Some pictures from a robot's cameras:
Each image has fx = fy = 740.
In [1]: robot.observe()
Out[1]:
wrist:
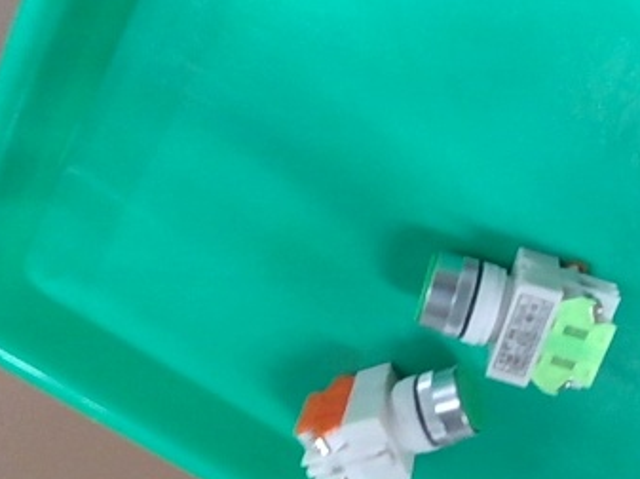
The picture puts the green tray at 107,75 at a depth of 26 centimetres.
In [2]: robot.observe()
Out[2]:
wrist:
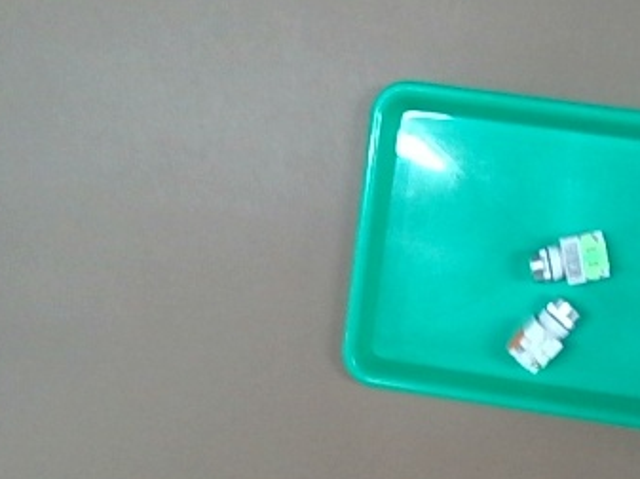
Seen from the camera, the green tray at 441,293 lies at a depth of 62 centimetres.
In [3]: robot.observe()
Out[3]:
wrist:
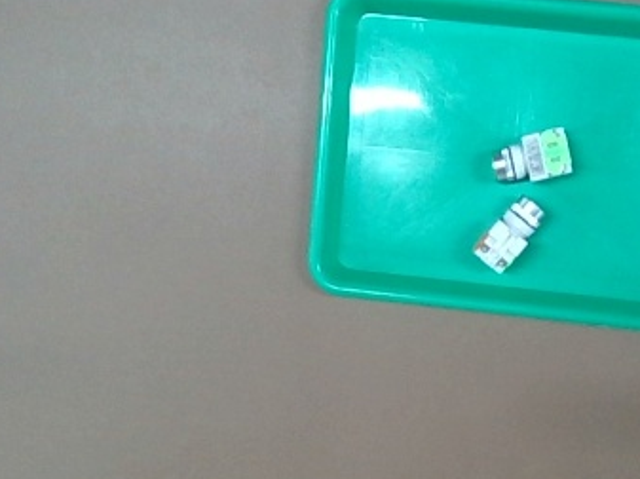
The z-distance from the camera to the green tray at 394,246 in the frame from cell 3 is 64 centimetres.
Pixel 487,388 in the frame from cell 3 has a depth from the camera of 63 centimetres.
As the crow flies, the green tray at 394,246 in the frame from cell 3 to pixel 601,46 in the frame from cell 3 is 24 centimetres.
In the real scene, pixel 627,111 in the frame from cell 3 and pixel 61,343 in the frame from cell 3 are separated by 54 centimetres, point to point.
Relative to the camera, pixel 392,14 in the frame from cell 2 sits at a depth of 62 centimetres.
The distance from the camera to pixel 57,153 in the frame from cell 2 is 70 centimetres.
